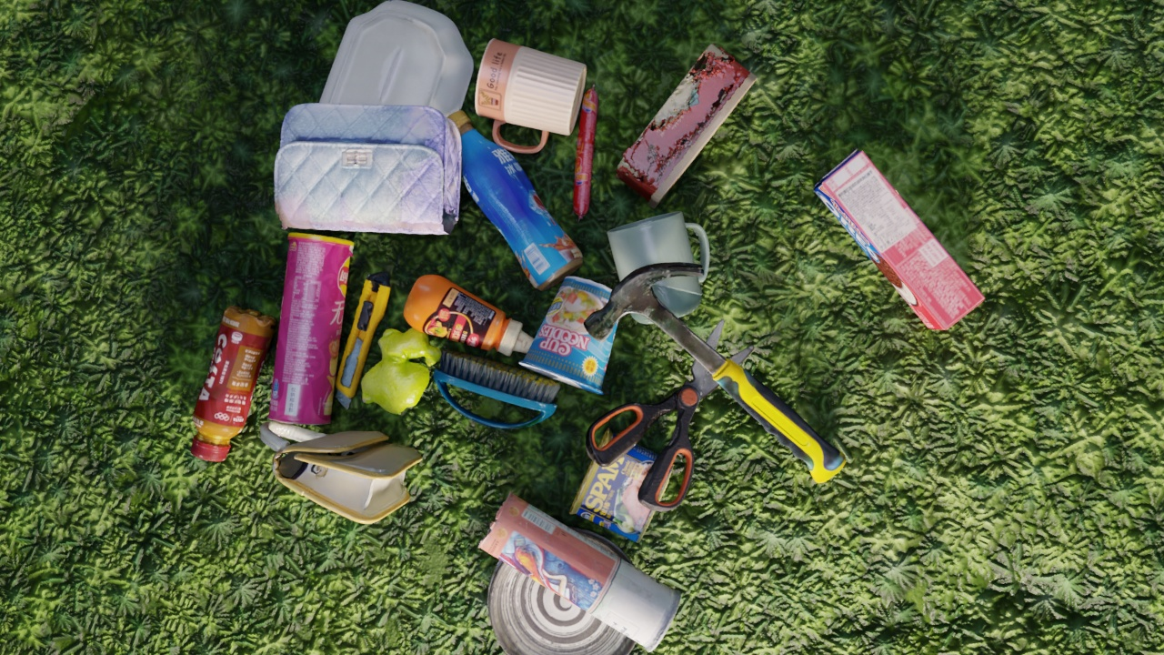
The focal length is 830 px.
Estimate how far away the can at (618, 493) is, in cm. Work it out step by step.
Edges: (641, 446), (605, 528)
Physical size: about 9.9 cm
Apparent size = sqrt((641 - 605)^2 + (528 - 446)^2) = 90 px
Depth = focal length * physical size / apparent size = 830 * 9.9 / 90 = 91.3 cm
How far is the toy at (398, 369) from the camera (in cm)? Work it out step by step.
Edges: (418, 331), (384, 409)
Physical size: about 9.8 cm
Apparent size = sqrt((418 - 384)^2 + (409 - 331)^2) = 85 px
Depth = focal length * physical size / apparent size = 830 * 9.8 / 85 = 95.7 cm
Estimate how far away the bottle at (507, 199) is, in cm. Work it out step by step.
Edges: (451, 114), (563, 278)
Physical size: about 22.1 cm
Apparent size = sqrt((563 - 451)^2 + (278 - 114)^2) = 199 px
Depth = focal length * physical size / apparent size = 830 * 22.1 / 199 = 92.2 cm
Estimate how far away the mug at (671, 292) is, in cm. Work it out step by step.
Edges: (679, 211), (679, 318)
Physical size: about 11.6 cm
Apparent size = 318 - 211 = 107 px
Depth = focal length * physical size / apparent size = 830 * 11.6 / 107 = 90.0 cm
